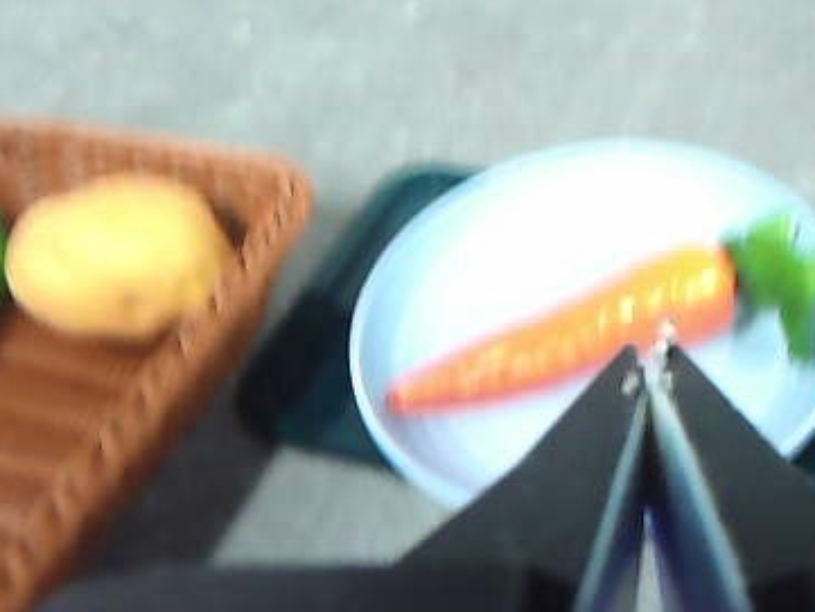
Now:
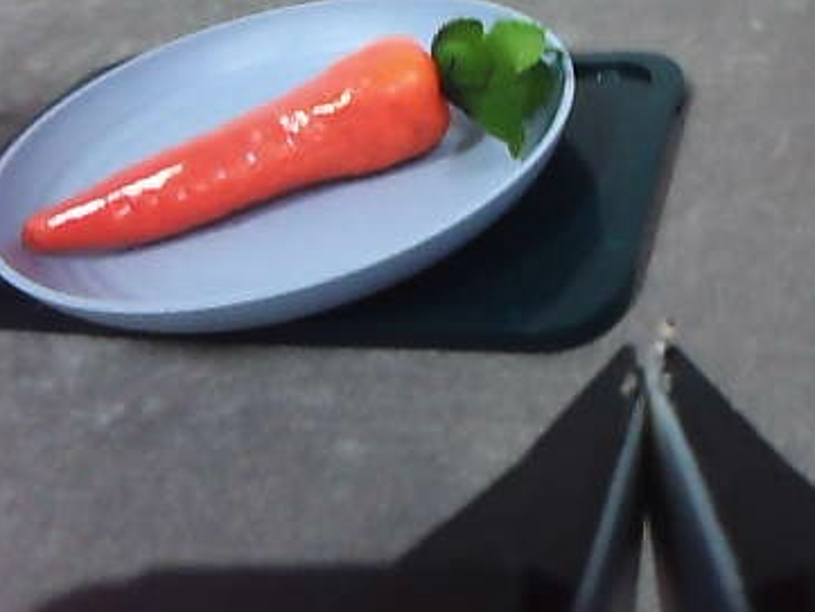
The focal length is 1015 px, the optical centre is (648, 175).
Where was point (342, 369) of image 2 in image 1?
hidden
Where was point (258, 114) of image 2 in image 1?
[580, 299]
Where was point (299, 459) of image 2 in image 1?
out of view
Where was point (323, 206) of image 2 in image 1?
hidden
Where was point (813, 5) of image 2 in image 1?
out of view
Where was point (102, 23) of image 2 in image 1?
[371, 101]
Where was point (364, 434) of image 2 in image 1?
out of view
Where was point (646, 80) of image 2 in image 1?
out of view
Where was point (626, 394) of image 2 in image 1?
on the gripper
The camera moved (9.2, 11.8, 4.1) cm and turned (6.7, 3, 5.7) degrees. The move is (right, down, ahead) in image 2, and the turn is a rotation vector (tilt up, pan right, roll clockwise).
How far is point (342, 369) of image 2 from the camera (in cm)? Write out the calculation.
In image 1: hidden, so can't triangulate
Depth ≈ 29.8 cm
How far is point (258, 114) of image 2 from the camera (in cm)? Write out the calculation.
In image 1: (580, 299)
Lens distortion: small
With the camera's turn undone = (580, 299) rotated by (-6.7, -3, -5.7) degrees = (543, 432)
Disparity in y = 432 - 114 = 318 px
Pixels from centre = 432 - 175 = 257 px
Depth = (focal length · move down - pixels from centre · move ahead) / disparity = (1015 · 11.8 - 257 · 4.1) / 318 = (11977 - 1053.7) / 318 = 10923.3 / 318 = 34.3 cm
